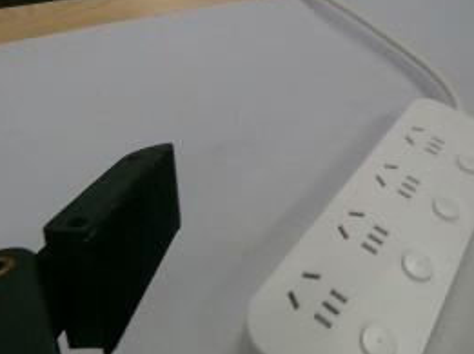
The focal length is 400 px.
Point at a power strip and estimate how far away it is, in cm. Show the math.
Pixel: (349, 298)
Edges: (331, 204), (445, 296)
Apparent size = √((445 − 331)² + (296 − 204)²) = 146 px
Actual size ≈ 6.5 cm
Depth = focal length × actual size ÷ apparent size = 400 × 6.5 ÷ 146 = 17.8 cm
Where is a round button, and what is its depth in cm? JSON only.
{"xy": [416, 262], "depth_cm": 18.0}
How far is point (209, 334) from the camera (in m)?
0.176
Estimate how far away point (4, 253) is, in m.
0.063
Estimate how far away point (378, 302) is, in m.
0.165
